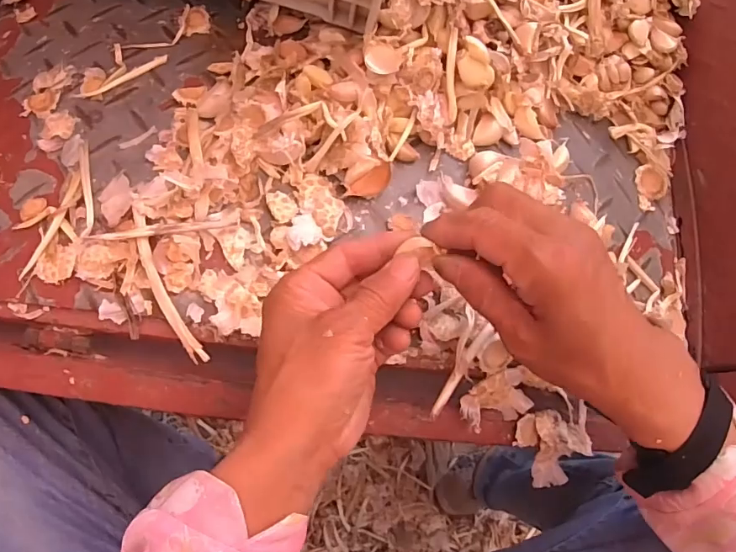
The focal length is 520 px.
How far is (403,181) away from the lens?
0.351 meters

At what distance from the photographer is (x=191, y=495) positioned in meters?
0.204

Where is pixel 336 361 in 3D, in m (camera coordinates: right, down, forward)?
(-0.013, 0.036, 0.215)

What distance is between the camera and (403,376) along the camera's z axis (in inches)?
14.35

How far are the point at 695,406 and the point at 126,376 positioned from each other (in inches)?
12.18

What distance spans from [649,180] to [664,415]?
264 mm

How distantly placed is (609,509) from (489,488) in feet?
0.830

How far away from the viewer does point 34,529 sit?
0.872 feet

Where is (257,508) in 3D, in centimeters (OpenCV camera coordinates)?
(-4.6, 9.9, 20.2)

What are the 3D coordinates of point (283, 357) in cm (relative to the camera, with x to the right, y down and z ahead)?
(-3.6, 3.5, 22.0)

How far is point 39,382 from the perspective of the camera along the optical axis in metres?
0.255

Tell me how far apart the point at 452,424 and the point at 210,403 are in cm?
15.7

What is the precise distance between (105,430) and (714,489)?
1.421ft

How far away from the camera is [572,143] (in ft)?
1.323

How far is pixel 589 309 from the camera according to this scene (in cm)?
20.5

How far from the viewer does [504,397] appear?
33.4 cm

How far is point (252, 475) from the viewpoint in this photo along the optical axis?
202 mm
